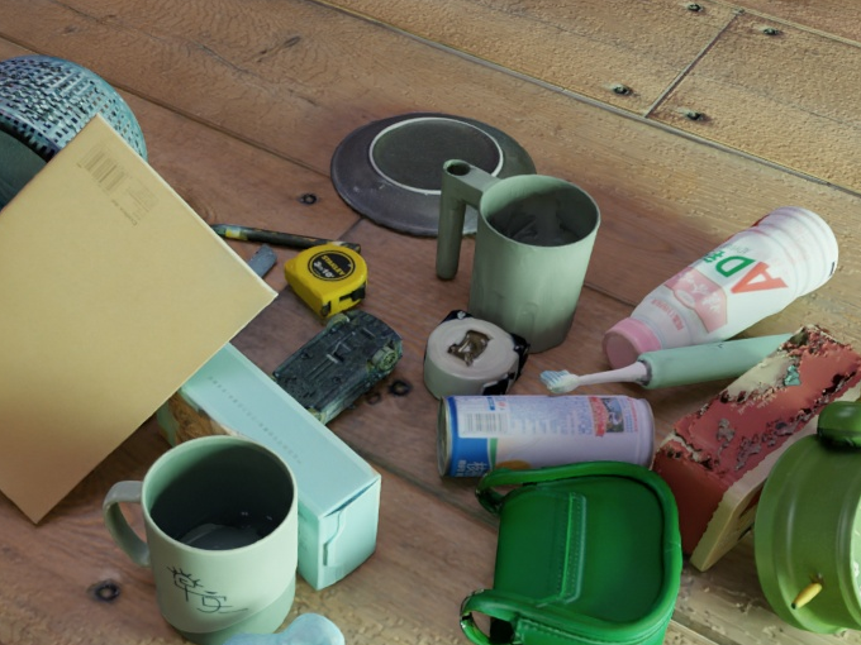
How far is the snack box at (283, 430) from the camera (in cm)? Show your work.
Edge pixels: (191, 377), (370, 556)
Real size across the line of sight: about 15.9 cm
Size in the image = sqrt((370 - 191)^2 + (556 - 377)^2) = 253 px
Focal length: about 1160 px
Distance = focal length * real size / size in the image = 1160 * 15.9 / 253 = 72.9 cm
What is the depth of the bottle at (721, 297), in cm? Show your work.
Edge pixels: (608, 365), (830, 228)
Real size across the line of sight: about 19.1 cm
Size in the image = sqrt((830 - 608)^2 + (365 - 228)^2) = 261 px
Distance = focal length * real size / size in the image = 1160 * 19.1 / 261 = 84.9 cm
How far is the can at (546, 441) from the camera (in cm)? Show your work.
Edge pixels: (438, 437), (654, 432)
Real size across the line of sight: about 14.1 cm
Size in the image = sqrt((654 - 438)^2 + (437 - 432)^2) = 216 px
Distance = focal length * real size / size in the image = 1160 * 14.1 / 216 = 75.7 cm
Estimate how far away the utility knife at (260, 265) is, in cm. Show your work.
Edge pixels: (277, 253), (168, 439)
Real size across the line of sight: about 15.8 cm
Size in the image = sqrt((277 - 168)^2 + (439 - 253)^2) = 216 px
Distance = focal length * real size / size in the image = 1160 * 15.8 / 216 = 84.9 cm
